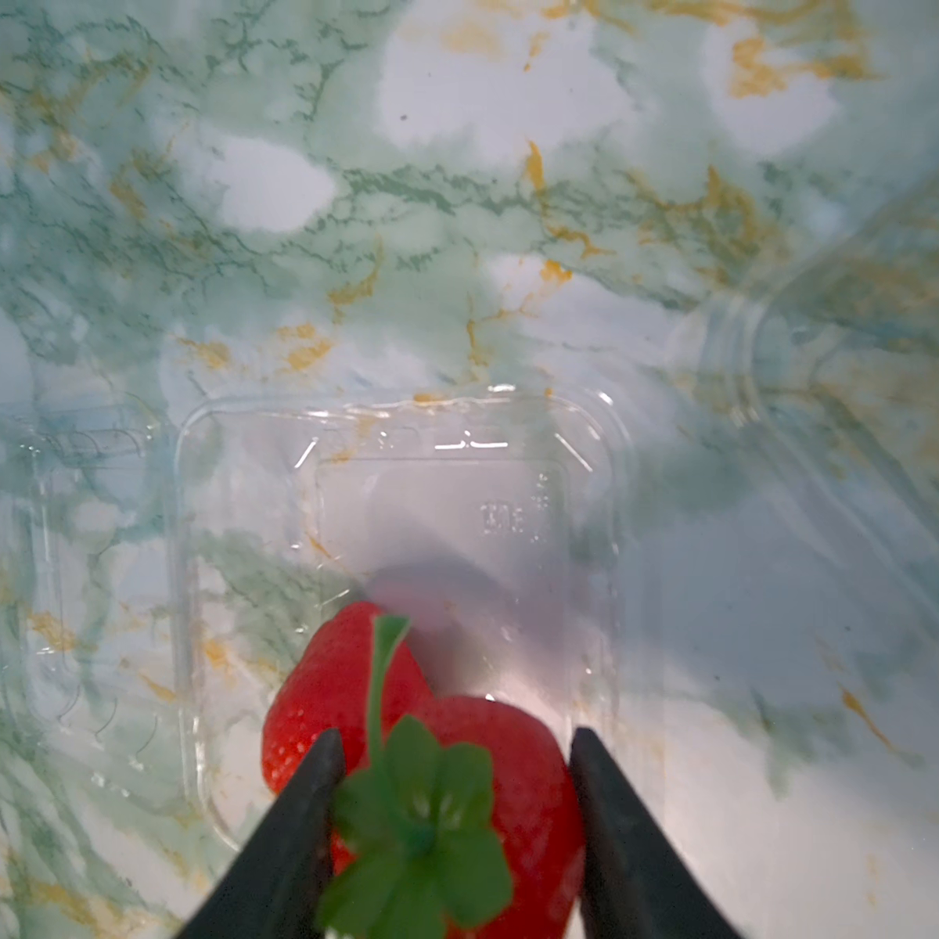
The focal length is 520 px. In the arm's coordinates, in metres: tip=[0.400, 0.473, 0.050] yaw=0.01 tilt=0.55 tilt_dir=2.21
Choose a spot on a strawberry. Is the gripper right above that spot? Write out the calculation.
Strawberry: at (507, 781)
Going straight down, the gripper lands at: (444, 758)
Gap right in the image ≈ 0.015 m
Gap up in the image ≈ 0.008 m, ignoring height (the point only appears below the landing spot because of the viewpoint)
Image right, in the arm's axes = (cos(yaw), sin(yaw)) = (cos(0.01), sin(0.01)) = (1.000, 0.010)
Image up, in the arm's axes = (-sin(yaw), cos(yaw)) = (-0.010, 1.000)
Move = gap right · image right + gap up · image up = 0.015 · (1.000, 0.010) + 0.008 · (-0.010, 1.000) = (0.015, 0.008) m
Goal = tip + move = (0.400, 0.473) + (0.015, 0.008) = (0.415, 0.481) m
Distance to move = √(0.015² + 0.008²) = 0.017 m
Lined up (within 0.02 m)? 0.017 < 0.02, so yes
